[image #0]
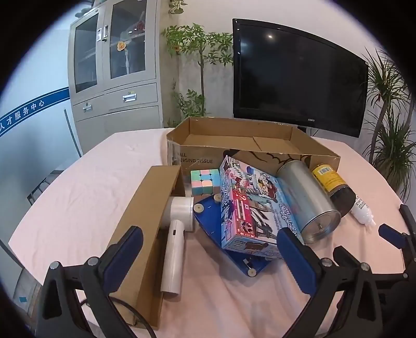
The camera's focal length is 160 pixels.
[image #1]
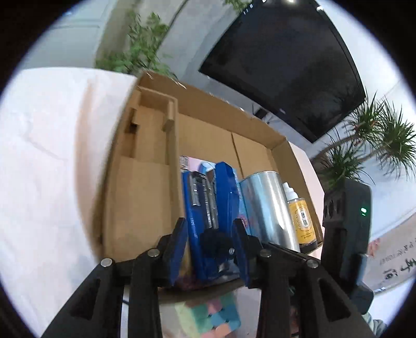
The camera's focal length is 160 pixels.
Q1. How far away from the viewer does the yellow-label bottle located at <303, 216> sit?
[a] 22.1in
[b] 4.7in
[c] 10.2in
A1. [c]

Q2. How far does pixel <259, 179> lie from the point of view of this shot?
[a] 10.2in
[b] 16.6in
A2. [a]

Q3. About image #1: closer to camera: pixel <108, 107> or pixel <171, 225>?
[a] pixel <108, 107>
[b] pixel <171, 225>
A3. [b]

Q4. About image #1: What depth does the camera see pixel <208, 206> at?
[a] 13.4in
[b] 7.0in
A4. [b]

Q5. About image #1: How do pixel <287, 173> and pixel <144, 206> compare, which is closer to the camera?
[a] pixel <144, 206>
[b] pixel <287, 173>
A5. [a]

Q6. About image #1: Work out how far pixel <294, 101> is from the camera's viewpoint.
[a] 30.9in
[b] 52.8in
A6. [a]

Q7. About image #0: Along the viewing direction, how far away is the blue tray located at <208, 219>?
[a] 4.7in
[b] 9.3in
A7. [b]

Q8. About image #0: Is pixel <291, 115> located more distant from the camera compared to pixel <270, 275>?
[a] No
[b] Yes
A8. [b]

